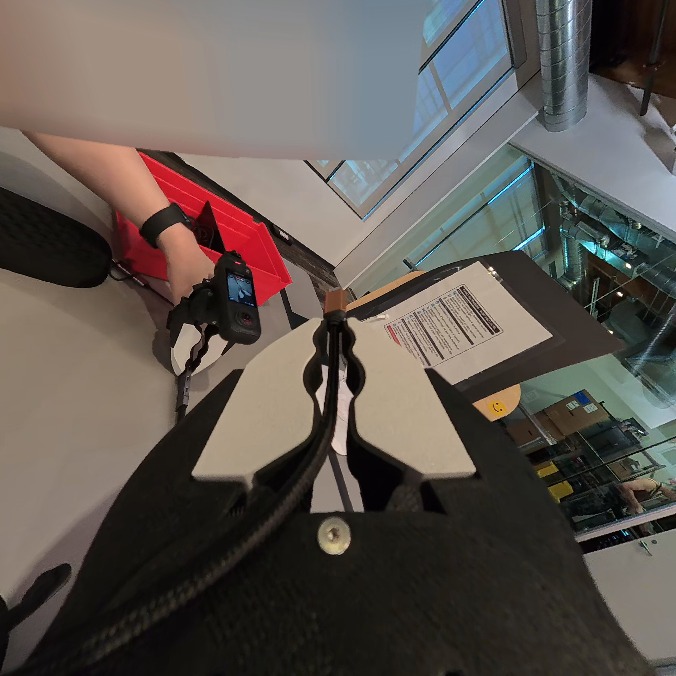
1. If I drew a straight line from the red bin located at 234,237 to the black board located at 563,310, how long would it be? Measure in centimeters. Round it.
73 cm
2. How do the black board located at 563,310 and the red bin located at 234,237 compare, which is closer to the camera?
the black board
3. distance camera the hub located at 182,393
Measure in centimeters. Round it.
38 cm
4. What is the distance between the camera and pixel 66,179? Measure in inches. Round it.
19 in
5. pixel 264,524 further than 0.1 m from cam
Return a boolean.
false
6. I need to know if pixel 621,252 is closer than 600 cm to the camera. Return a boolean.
true
